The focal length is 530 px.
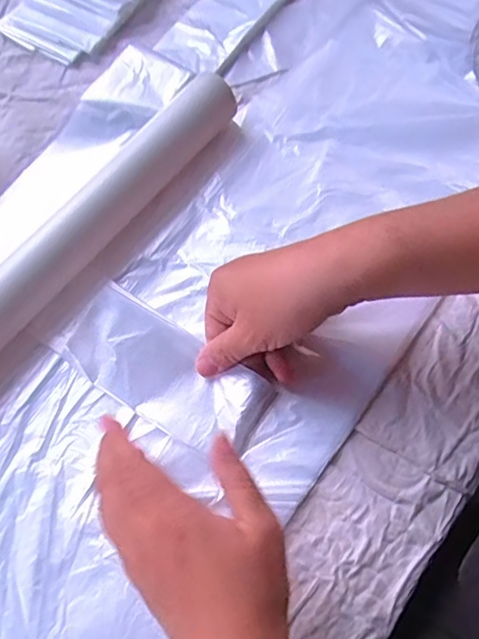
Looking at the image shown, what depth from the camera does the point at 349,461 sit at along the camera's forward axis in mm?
328

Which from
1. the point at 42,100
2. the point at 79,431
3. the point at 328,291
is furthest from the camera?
the point at 42,100

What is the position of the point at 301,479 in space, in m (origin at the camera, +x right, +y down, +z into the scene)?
(0.038, 0.099, 0.320)

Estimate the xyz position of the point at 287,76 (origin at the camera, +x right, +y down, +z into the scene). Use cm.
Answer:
(3.9, -19.4, 44.5)

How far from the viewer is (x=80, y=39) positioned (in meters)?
0.458

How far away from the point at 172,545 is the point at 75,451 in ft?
0.387

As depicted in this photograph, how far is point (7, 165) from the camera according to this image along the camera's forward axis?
42.2cm

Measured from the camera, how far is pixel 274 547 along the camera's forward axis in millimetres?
247

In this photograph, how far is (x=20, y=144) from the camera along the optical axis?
431 mm

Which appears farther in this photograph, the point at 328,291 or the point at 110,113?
the point at 110,113

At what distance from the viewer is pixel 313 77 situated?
438 mm

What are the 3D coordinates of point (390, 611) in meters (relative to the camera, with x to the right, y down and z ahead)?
(0.089, 0.172, 0.298)

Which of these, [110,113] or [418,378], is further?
[110,113]

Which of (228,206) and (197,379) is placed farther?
(228,206)

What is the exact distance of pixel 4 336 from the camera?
1.169ft

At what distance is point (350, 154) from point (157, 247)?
0.163 m

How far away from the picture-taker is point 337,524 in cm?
31.4

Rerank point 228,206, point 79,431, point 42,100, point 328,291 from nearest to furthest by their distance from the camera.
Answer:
point 328,291
point 79,431
point 228,206
point 42,100

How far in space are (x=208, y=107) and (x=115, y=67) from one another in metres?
0.089

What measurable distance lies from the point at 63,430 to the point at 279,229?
0.205 meters

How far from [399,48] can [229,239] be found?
219mm

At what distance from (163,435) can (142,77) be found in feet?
0.919

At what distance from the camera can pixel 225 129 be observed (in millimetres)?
417
